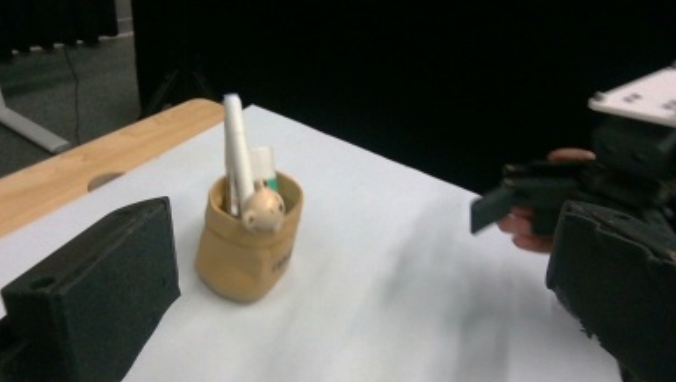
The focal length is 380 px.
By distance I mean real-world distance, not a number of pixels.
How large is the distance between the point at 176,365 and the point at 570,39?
1046mm

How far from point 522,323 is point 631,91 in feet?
0.691

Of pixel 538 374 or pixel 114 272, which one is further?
pixel 538 374

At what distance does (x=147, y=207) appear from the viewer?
8.1 cm

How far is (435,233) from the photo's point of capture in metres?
0.427

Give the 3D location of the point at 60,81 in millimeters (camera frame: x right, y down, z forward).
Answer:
(-1279, -505, 1694)

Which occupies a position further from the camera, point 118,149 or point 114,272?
point 118,149

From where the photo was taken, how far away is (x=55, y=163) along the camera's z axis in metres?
0.400

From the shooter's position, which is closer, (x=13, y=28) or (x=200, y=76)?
(x=200, y=76)

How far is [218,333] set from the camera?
269 mm

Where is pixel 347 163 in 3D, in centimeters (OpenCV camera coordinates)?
(1.2, -3.6, 50.7)

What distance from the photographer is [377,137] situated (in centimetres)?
120.6

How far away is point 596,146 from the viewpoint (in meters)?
0.267

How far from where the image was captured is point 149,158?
1.460ft

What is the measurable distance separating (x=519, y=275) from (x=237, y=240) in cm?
30.1

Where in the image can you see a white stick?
[237, 149]

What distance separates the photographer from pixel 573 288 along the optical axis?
0.080m

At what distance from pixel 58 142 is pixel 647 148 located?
1.603 m
